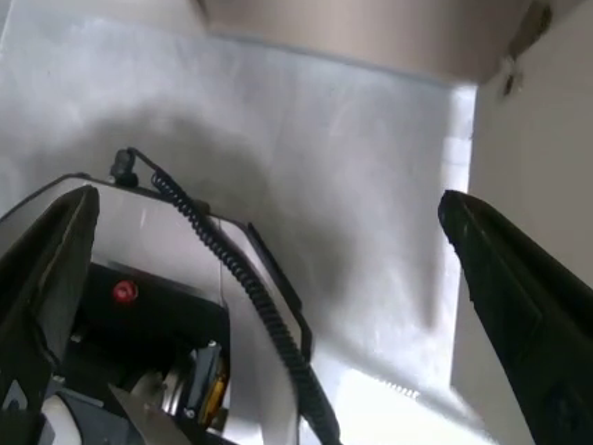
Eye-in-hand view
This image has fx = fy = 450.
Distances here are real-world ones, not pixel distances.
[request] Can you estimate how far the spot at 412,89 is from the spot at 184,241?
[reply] 466 millimeters.
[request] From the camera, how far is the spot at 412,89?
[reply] 776 millimeters.
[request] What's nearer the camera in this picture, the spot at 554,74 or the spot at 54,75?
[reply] The spot at 554,74.
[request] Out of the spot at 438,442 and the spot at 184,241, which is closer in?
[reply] The spot at 184,241.
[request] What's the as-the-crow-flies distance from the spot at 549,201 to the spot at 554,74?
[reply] 118 millimeters.
